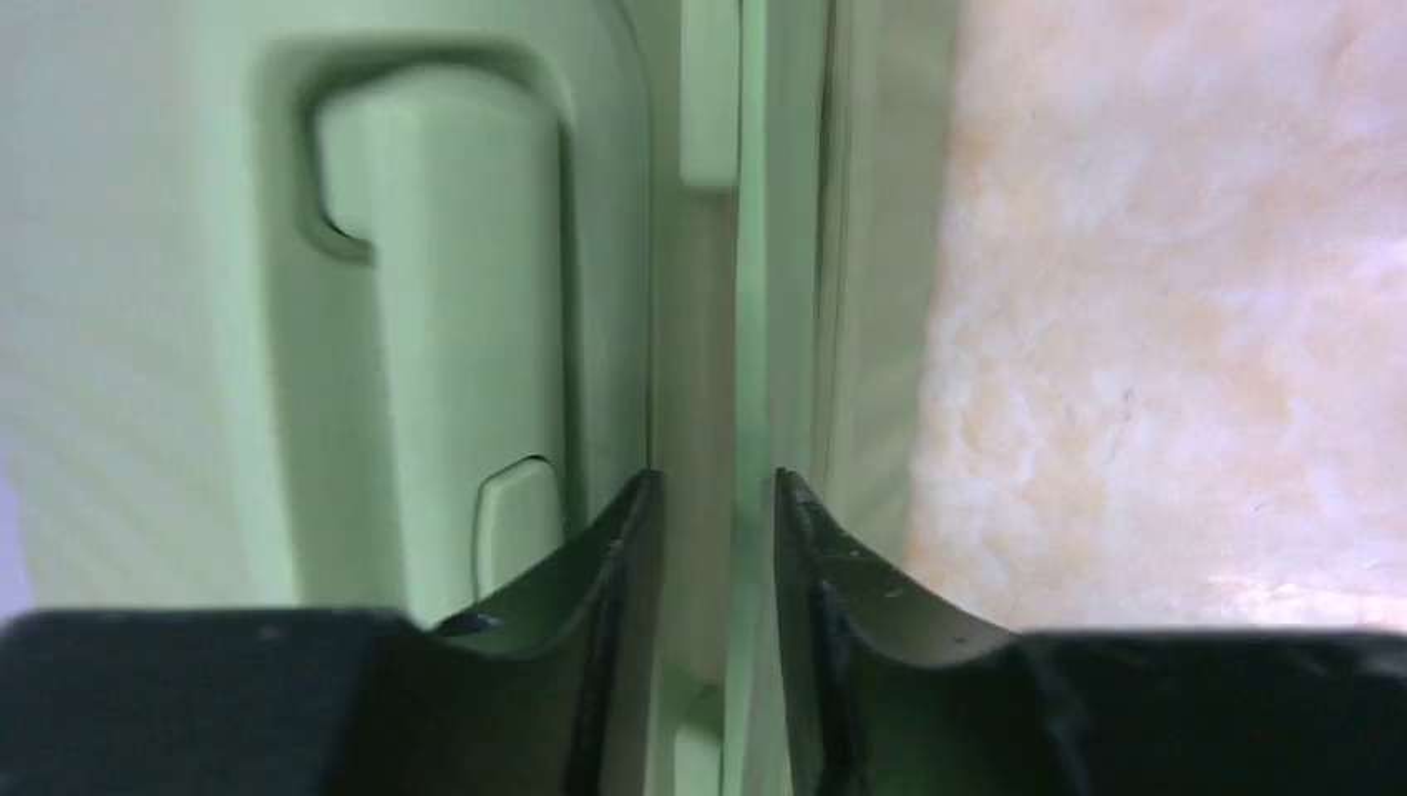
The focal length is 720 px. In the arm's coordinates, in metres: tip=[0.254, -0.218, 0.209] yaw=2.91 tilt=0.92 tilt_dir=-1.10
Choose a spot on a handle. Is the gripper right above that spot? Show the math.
Handle: at (440, 314)
Where the gripper would land: (800, 457)
Offset right in the image ≈ -0.016 m
Offset up in the image ≈ 0.039 m
Image right, in the arm's axes = (cos(yaw), sin(yaw)) = (cos(2.91), sin(2.91)) = (-0.973, 0.230)
Image up, in the arm's axes = (-sin(yaw), cos(yaw)) = (-0.230, -0.973)
Move = offset right · image right + offset up · image up = -0.016 · (-0.973, 0.230) + 0.039 · (-0.230, -0.973) = (0.007, -0.042) m
Goal = tip + move = (0.254, -0.218) + (0.007, -0.042) = (0.261, -0.260) m
Length of the move = √(0.007² + (-0.042)²) = 0.043 m
Lined up (within 0.02 m)? 0.043 ≥ 0.02, so no
